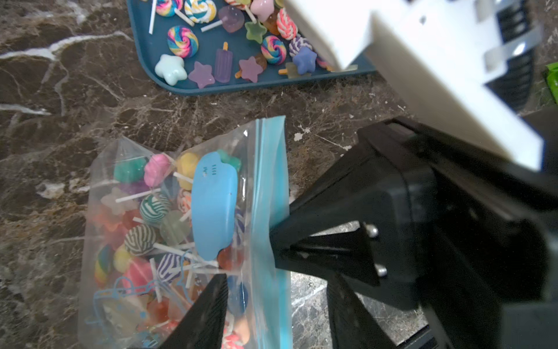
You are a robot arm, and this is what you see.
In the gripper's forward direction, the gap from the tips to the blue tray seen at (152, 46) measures 13.4 cm.
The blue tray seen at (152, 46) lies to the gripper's left.
